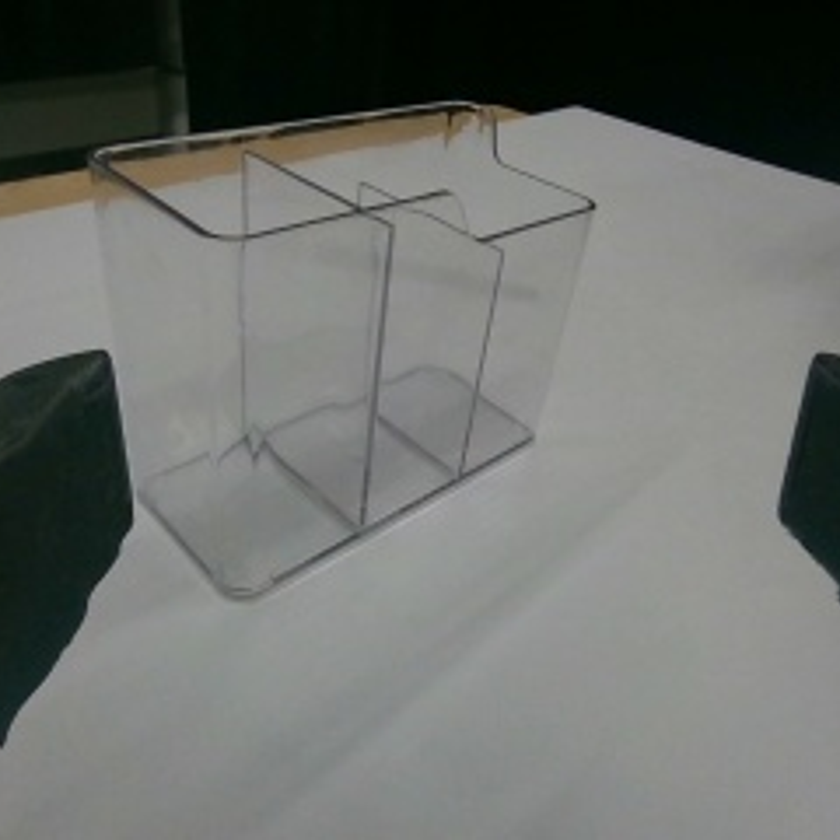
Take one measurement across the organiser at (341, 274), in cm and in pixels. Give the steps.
True span: about 11.7 cm
Edge pixels: (333, 121), (385, 520)
Span in pixels = sqrt((385 - 333)^2 + (520 - 121)^2) = 402 px
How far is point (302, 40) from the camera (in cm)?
242.5
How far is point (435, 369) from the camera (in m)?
0.204
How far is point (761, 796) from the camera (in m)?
0.170
